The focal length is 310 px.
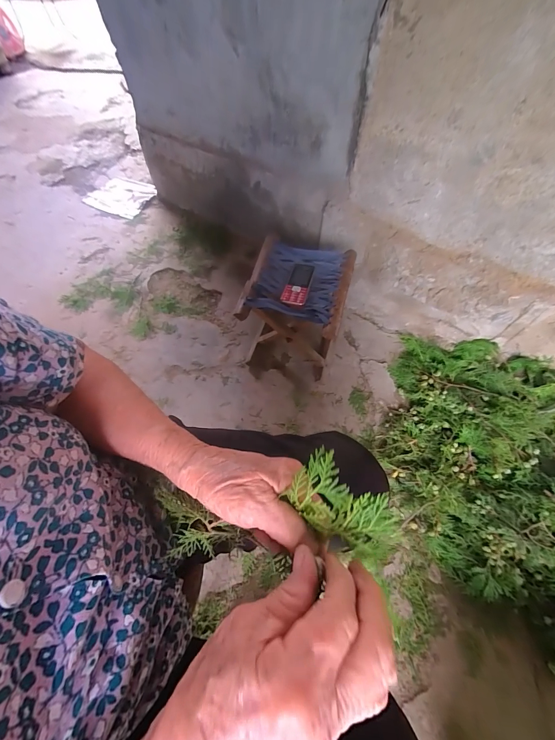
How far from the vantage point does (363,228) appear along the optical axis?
84.0 cm

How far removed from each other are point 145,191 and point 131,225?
0.21 metres

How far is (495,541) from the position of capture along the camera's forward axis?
0.59 meters

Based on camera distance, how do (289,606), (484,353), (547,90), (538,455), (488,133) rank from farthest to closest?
(484,353) > (538,455) > (488,133) > (547,90) > (289,606)

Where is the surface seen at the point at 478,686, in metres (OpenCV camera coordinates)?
(0.349, 0.550, 0.531)

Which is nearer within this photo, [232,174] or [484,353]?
[484,353]

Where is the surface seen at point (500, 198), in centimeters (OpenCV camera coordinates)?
(46.9, -36.1, 64.4)

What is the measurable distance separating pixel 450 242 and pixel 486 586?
0.74 m

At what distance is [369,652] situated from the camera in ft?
0.51

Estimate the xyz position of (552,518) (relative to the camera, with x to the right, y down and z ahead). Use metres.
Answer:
(0.533, 0.288, 0.593)

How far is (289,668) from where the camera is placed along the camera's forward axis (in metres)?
0.14

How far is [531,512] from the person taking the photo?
2.012ft

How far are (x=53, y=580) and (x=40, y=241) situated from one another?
139.2 cm

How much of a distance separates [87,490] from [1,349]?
11.5cm

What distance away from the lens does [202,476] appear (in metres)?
0.23

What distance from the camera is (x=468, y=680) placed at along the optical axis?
536mm

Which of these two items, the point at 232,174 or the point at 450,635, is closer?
the point at 450,635

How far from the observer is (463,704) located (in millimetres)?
519

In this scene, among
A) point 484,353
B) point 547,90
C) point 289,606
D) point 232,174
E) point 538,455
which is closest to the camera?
point 289,606

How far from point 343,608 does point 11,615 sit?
18.3 cm

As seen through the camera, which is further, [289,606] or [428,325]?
[428,325]

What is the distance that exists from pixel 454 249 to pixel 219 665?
875 mm

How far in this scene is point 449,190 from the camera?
2.239 ft
